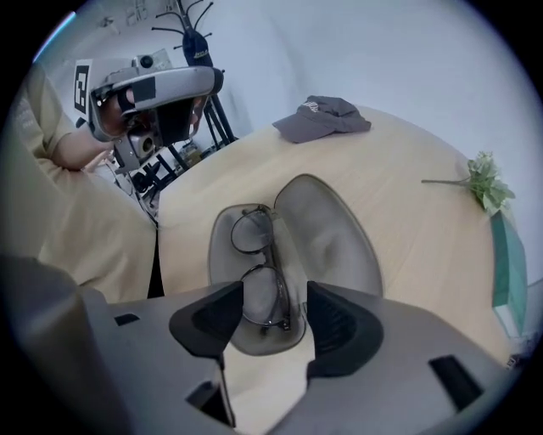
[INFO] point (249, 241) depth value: 16 cm.
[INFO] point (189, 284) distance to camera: 17 cm.
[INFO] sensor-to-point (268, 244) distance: 16 cm.
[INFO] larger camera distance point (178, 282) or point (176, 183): Point (176, 183).
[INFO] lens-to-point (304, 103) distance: 29 cm.
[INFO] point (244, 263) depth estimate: 15 cm.
